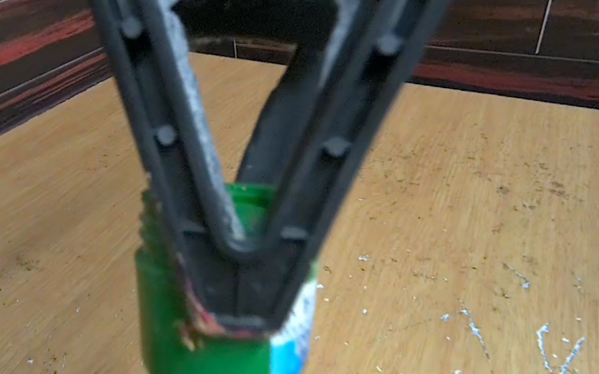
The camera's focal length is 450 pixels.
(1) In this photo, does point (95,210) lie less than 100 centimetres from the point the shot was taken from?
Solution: yes
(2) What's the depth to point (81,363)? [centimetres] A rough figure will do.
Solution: That's 29 centimetres.
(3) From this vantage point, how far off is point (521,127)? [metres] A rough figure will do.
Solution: That's 0.55 metres.
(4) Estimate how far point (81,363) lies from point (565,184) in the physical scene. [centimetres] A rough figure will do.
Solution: Close to 43 centimetres.
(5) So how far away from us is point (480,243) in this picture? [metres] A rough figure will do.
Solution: 0.40 metres from the camera.
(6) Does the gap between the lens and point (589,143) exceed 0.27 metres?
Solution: yes
